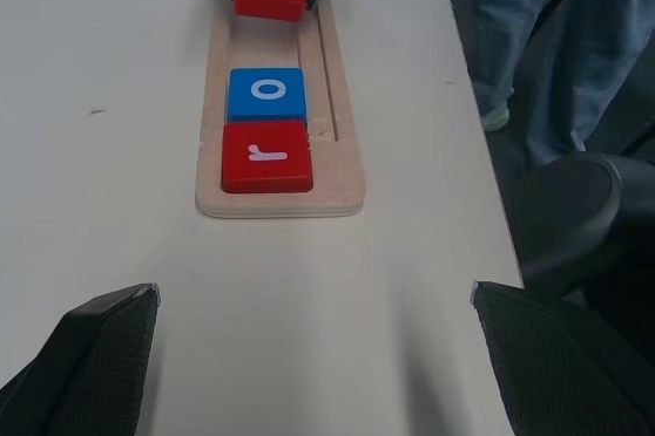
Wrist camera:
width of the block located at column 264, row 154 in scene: 3.1 cm
